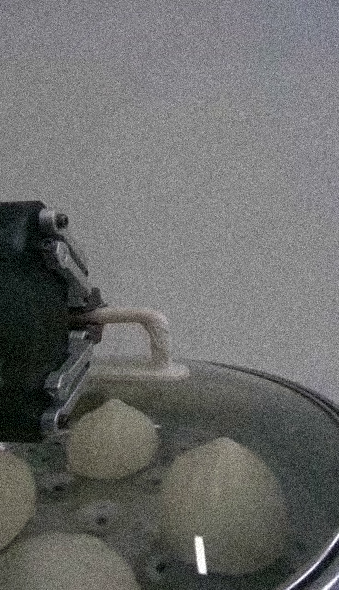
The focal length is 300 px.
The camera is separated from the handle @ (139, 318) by 20.2 cm.
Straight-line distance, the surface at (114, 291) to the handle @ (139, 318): 26.8 cm.
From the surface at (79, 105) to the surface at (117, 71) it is 7.3 cm.
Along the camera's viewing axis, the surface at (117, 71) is 43.5 cm out.
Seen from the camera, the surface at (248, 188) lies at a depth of 45.5 cm.
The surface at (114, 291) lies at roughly 46.1 cm from the camera.
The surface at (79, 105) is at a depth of 43.7 cm.
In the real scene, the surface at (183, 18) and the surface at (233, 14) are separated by 7.4 cm, point to point.
